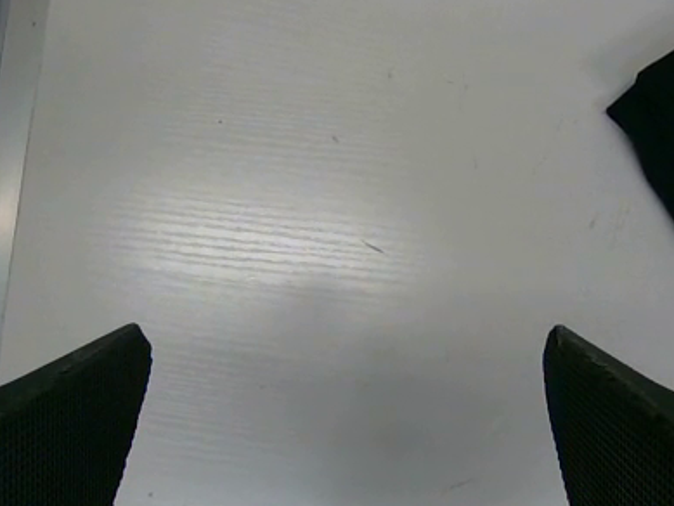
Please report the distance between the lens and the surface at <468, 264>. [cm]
Approximately 34.3 centimetres
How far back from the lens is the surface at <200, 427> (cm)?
Approximately 33.3 centimetres
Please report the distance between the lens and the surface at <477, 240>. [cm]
Approximately 34.4 centimetres
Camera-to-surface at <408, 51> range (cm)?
Approximately 34.8 centimetres
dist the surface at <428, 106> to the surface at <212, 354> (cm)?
Approximately 16.5 centimetres
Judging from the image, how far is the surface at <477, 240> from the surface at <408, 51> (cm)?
Approximately 10.3 centimetres
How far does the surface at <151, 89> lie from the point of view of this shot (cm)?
Approximately 34.2 centimetres
